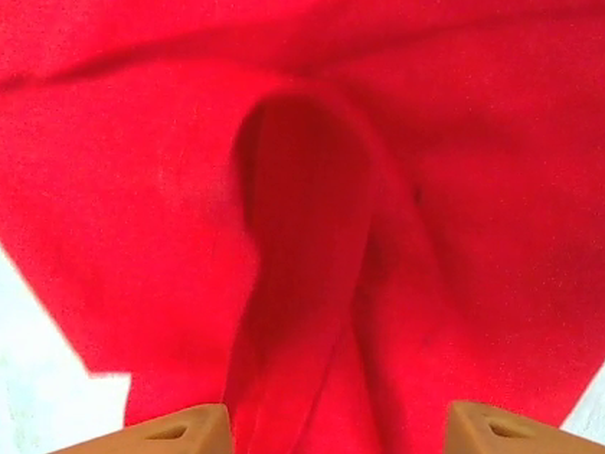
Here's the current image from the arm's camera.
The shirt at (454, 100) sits 4.9 inches from the camera.
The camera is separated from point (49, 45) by 5.7 inches.
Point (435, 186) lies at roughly 5.1 inches from the camera.
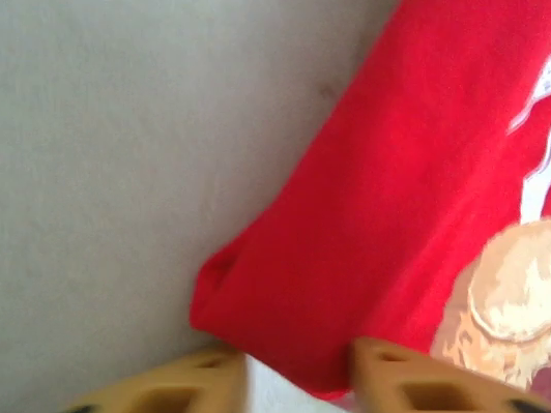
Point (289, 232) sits 3.2 inches from the camera.
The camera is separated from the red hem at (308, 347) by 3.3 inches.
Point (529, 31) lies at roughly 3.2 inches from the camera.
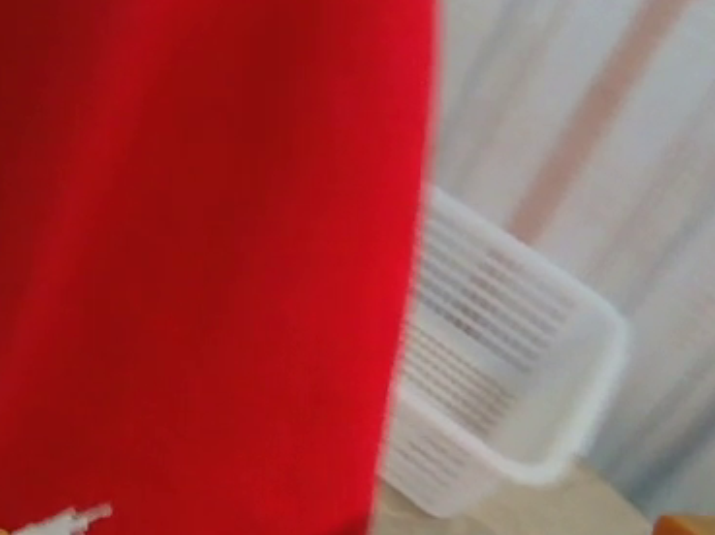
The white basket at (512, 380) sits 25.9 inches from the camera.
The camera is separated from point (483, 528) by 21.0 inches.
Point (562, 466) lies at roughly 17.7 inches from the camera.
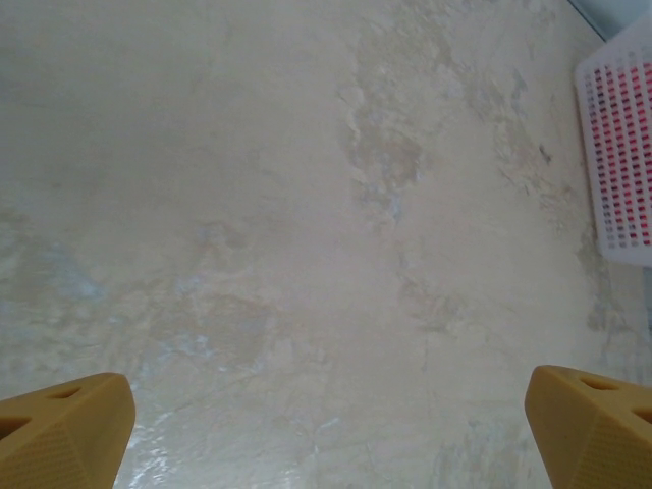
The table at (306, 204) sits 10.6 inches from the camera.
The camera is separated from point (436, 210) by 13.8 inches.
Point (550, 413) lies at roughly 3.3 inches from the camera.
